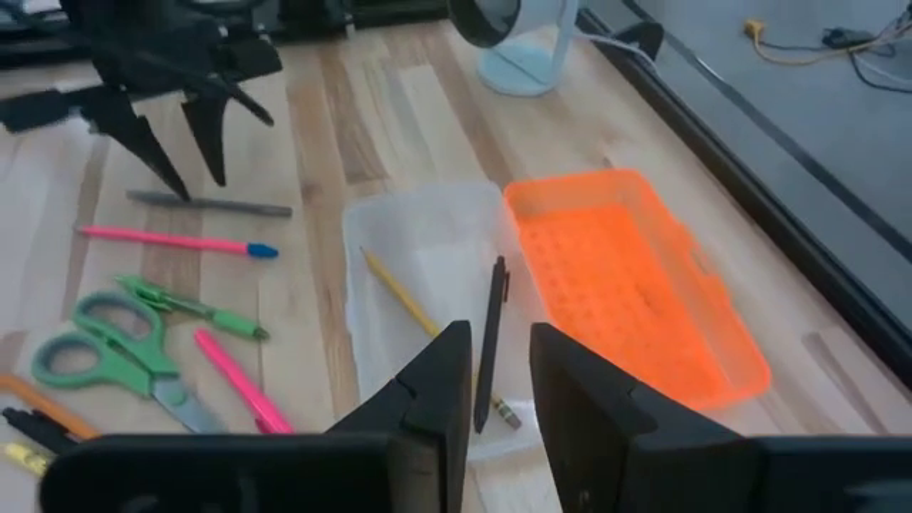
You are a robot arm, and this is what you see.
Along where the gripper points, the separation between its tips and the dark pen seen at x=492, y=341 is 19 centimeters.
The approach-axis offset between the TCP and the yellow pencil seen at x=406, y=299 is 23 centimeters.
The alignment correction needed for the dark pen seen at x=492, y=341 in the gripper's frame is 1 centimeter to the right and 11 centimeters down.
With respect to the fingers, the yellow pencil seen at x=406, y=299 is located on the left.
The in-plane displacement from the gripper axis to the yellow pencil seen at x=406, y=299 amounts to 5 centimeters to the left and 10 centimeters down.
